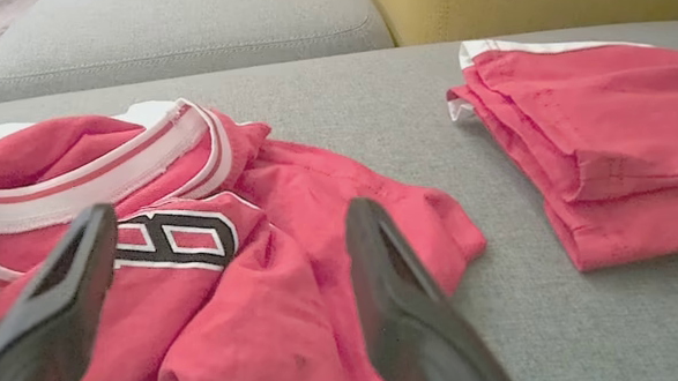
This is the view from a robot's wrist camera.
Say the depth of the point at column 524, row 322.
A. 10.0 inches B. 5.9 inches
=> A
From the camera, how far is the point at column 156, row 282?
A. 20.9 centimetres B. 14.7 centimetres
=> A
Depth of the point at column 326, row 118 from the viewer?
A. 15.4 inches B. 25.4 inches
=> A
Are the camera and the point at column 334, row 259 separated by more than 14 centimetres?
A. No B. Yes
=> B
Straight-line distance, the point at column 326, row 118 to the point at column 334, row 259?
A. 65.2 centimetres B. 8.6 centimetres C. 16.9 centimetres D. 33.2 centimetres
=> C
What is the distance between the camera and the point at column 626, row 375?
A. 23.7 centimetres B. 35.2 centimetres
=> A
